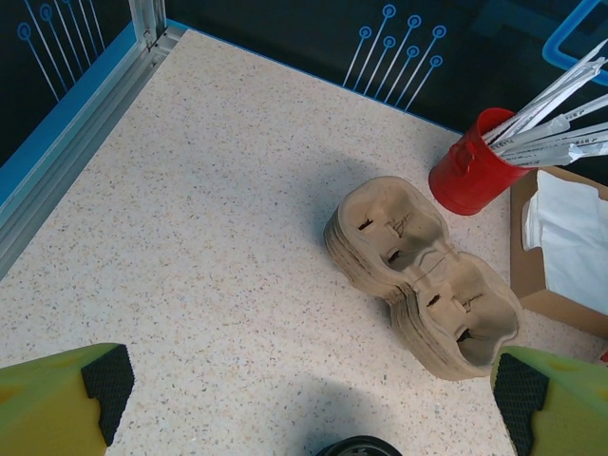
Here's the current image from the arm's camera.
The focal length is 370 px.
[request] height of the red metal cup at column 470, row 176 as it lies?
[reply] 10.9 cm
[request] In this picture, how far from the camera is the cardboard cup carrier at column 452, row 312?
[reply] 38.9 cm
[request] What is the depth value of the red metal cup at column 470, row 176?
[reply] 46.2 cm
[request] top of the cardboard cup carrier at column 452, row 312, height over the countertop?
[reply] 9.5 cm
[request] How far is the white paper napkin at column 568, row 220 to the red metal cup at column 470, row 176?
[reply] 16.9 cm
